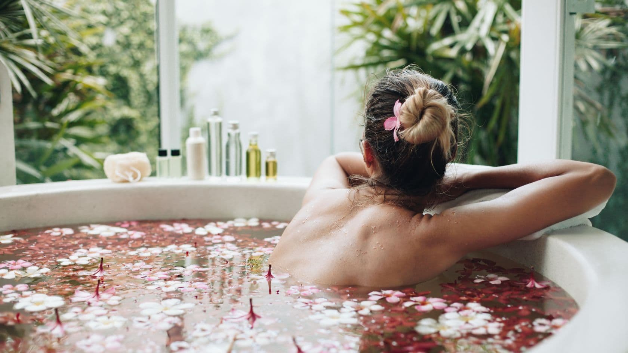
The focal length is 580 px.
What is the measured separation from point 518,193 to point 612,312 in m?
0.43

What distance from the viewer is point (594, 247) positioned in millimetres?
1341

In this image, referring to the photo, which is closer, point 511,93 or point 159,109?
point 159,109

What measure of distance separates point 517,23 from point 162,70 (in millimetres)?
2143

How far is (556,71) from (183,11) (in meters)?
3.77

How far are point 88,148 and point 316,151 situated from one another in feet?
5.91

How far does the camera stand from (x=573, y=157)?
6.45ft

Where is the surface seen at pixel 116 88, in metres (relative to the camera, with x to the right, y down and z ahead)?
(-1.65, -0.73, 4.80)

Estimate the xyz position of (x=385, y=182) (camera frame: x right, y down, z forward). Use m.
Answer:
(0.18, 0.02, 1.46)

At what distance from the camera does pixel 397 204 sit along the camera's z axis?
1455 millimetres

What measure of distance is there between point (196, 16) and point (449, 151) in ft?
13.2

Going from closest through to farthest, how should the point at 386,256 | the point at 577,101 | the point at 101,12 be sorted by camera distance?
the point at 386,256 < the point at 577,101 < the point at 101,12

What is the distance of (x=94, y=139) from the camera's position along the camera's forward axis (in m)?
3.96

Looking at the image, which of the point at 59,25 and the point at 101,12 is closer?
the point at 59,25

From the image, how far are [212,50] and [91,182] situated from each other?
2965 millimetres

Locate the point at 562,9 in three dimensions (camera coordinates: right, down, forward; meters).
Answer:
(0.81, -0.54, 1.87)

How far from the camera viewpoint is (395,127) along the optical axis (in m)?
1.37

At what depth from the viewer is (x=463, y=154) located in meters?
1.60

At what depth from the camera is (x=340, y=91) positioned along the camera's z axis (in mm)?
4602

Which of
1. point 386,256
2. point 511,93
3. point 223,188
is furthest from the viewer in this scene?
point 511,93

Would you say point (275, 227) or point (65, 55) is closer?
point (275, 227)

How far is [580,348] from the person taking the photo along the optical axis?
0.85 metres

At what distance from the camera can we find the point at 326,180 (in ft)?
6.04
